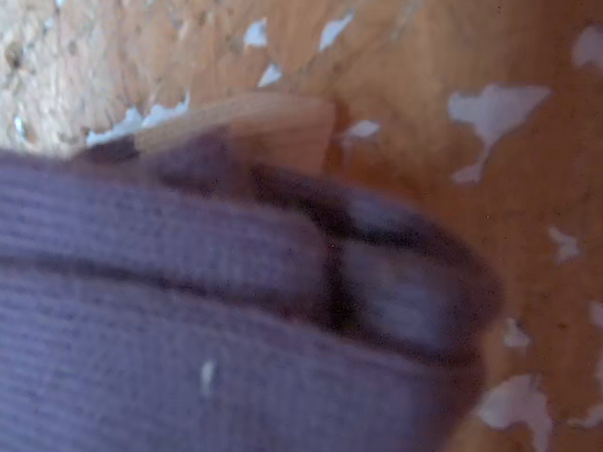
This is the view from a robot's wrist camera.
How far is the surface at 560,109 from where the picture was taken? Don't use digits.
Eighty-nine millimetres.
Depth reading at the surface at 170,107? Don't use digits.
Eighty-three millimetres.
Where along the depth axis is the surface at 601,230, counting from the camera? Don't use digits.
Ninety-four millimetres.
What distance separates the surface at 84,148 from the surface at 560,109? Don't use digits.
Seventy-eight millimetres.
depth from camera for the surface at 84,148
Don't use digits.
Eighty-two millimetres.
